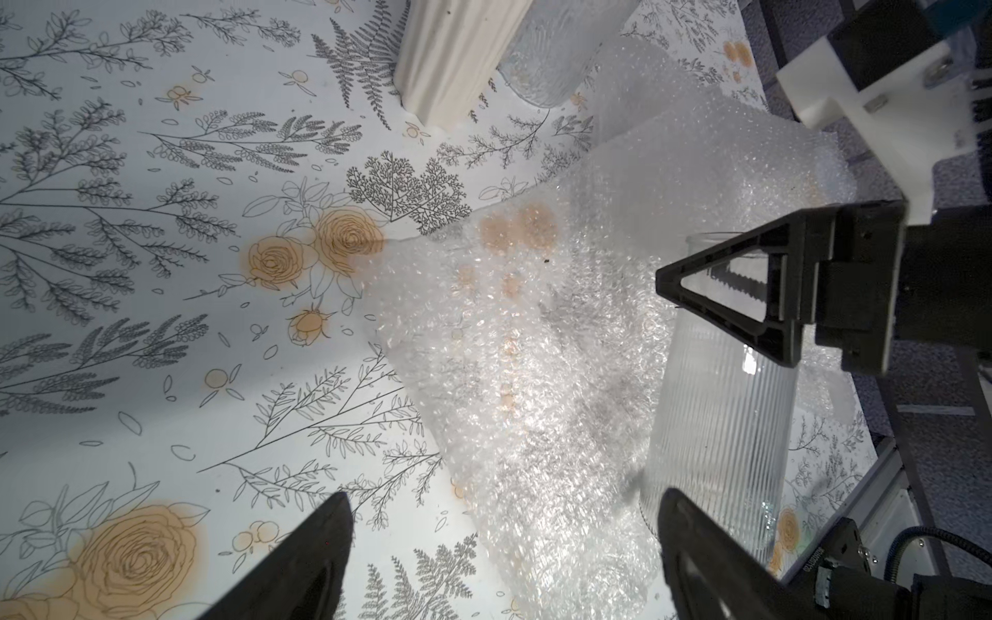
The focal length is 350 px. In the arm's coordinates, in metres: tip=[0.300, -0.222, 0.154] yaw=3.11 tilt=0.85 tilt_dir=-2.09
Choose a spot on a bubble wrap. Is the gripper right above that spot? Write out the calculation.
Bubble wrap: pixel (525, 319)
Where the gripper would land: (396, 451)
Gap right in the image: about 0.090 m
Gap up in the image: about 0.085 m
Image right, in the arm's axes = (cos(yaw), sin(yaw)) = (cos(3.11), sin(3.11)) = (-1.000, 0.032)
Image up, in the arm's axes = (-sin(yaw), cos(yaw)) = (-0.032, -1.000)
Move = gap right * image right + gap up * image up = 0.090 * (-1.000, 0.032) + 0.085 * (-0.032, -1.000) = (-0.093, -0.082) m
Target = tip + move = (0.300, -0.222) + (-0.093, -0.082) = (0.207, -0.304) m
Length of the move = sqrt((-0.093)^2 + (-0.082)^2) = 0.124 m
Lined up (within 0.02 m)? 0.124 >= 0.02, so no
